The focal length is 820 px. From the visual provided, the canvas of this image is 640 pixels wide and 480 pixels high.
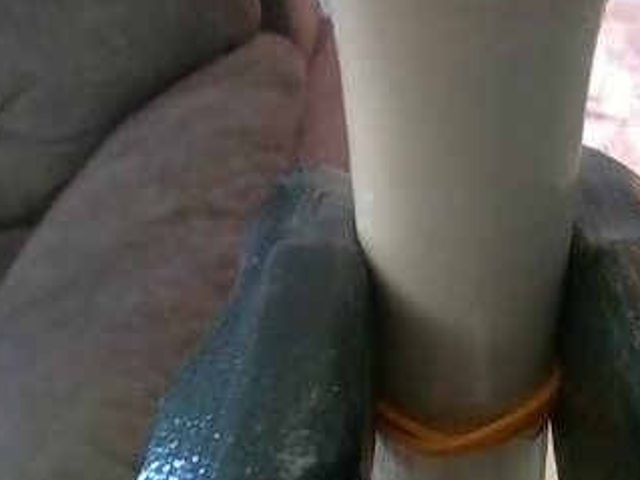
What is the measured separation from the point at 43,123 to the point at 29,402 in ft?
1.599

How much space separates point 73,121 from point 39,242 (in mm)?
227

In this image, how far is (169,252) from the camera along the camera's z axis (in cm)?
66.3

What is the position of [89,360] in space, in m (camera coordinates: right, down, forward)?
(-0.153, 0.079, 0.576)

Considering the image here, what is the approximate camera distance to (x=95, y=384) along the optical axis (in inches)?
21.90

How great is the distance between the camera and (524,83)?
6.1cm

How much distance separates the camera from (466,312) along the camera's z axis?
0.245 ft

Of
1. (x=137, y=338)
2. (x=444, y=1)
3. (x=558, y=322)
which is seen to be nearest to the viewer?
(x=444, y=1)

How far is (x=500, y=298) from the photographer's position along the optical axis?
7.4cm

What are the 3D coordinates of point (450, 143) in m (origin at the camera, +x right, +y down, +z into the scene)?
(0.010, -0.008, 0.065)

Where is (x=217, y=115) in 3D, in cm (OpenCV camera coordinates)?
(-10.4, -12.9, 84.6)

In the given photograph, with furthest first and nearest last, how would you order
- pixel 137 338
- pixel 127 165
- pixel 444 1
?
pixel 127 165
pixel 137 338
pixel 444 1

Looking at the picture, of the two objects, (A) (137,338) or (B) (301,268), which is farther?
(A) (137,338)

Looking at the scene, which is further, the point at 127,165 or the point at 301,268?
the point at 127,165

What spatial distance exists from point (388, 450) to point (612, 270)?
3.3 centimetres

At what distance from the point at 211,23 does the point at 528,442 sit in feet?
2.970

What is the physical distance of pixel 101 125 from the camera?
0.957 meters

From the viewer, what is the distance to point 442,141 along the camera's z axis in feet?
0.212

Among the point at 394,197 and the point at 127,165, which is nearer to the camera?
the point at 394,197

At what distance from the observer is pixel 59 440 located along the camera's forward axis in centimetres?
52.9

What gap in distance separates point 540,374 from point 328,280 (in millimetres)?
26

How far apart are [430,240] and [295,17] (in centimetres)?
103.9

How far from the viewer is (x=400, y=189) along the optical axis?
0.069 meters
